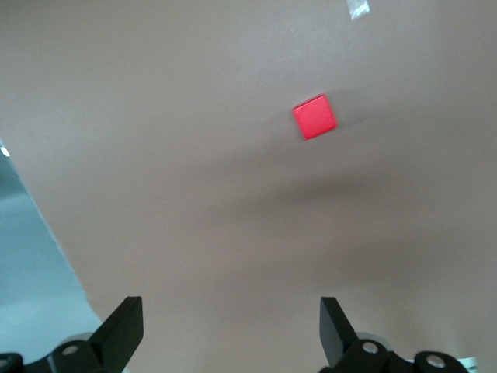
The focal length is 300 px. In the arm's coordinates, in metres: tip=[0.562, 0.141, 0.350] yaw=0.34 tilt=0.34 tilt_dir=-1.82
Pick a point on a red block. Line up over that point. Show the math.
Red block: pixel (314, 116)
Going straight down, the gripper lands at: (286, 149)
Offset right in the image ≈ 0.041 m
Offset up in the image ≈ 0.059 m
Image right, in the arm's axes = (cos(yaw), sin(yaw)) = (cos(0.34), sin(0.34)) = (0.943, 0.333)
Image up, in the arm's axes = (-sin(yaw), cos(yaw)) = (-0.333, 0.943)
Move = offset right × image right + offset up × image up = 0.041 × (0.943, 0.333) + 0.059 × (-0.333, 0.943) = (0.019, 0.069) m
Goal = tip + move = (0.562, 0.141) + (0.019, 0.069) = (0.581, 0.210) m
Distance to move = √(0.019² + 0.069²) = 0.072 m
Lined up to begin with (within 0.02 m)? 0.072 ≥ 0.02, so no
